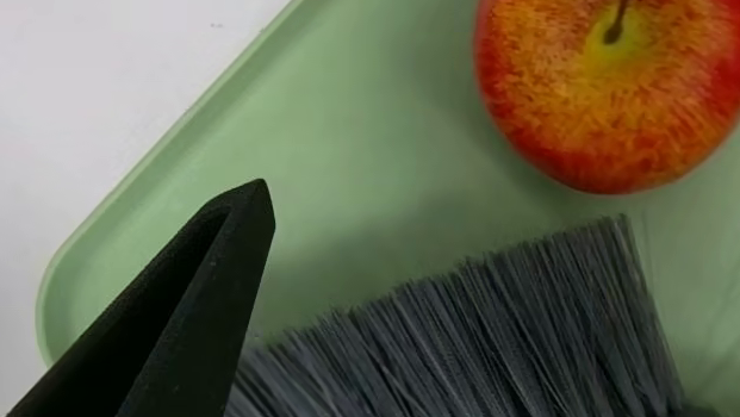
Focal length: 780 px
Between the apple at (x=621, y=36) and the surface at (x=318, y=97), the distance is 4.5 inches.
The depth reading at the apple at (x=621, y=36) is 7.2 inches.
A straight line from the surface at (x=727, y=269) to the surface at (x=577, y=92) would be 3.6 inches long.
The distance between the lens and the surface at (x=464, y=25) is 10.1 inches.
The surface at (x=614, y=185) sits 7.6 inches from the camera.
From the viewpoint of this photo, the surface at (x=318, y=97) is 10.5 inches away.
